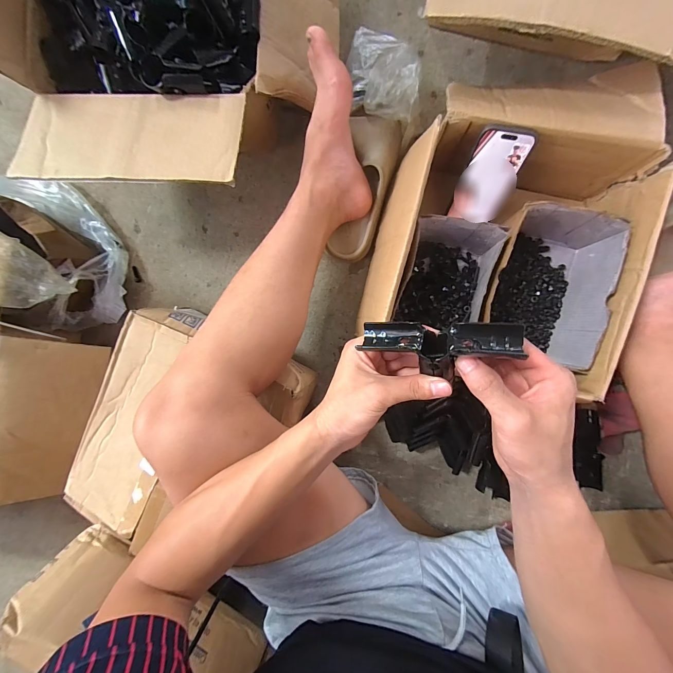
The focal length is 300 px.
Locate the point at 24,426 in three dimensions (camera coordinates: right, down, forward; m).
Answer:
(-0.481, 0.138, 0.460)

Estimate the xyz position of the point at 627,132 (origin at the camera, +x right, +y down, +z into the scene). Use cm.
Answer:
(35.1, -24.6, 36.1)

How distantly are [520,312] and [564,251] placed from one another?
128 mm

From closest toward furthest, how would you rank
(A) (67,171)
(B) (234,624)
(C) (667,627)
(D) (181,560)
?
(D) (181,560), (C) (667,627), (A) (67,171), (B) (234,624)

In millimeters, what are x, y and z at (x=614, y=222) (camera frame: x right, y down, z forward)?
(371, -152, 399)

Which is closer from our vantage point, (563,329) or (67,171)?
(67,171)

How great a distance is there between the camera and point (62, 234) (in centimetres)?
50.0

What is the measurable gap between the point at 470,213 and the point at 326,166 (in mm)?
236

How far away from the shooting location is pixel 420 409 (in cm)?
46.7

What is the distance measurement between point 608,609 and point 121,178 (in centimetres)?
65.4

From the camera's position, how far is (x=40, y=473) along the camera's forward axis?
49.7cm

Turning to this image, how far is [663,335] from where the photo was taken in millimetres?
392

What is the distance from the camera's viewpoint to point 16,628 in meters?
0.344

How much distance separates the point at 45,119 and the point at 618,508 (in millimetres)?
1058

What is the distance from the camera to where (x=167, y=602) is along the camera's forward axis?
0.850ft

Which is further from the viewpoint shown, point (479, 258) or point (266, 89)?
point (479, 258)

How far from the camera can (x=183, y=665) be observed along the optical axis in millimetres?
224

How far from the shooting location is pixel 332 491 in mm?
394

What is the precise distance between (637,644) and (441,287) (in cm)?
41.6

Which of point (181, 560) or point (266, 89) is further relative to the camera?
point (266, 89)

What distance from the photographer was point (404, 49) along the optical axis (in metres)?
0.431

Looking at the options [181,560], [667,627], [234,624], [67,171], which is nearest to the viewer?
[181,560]

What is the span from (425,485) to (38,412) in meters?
0.646
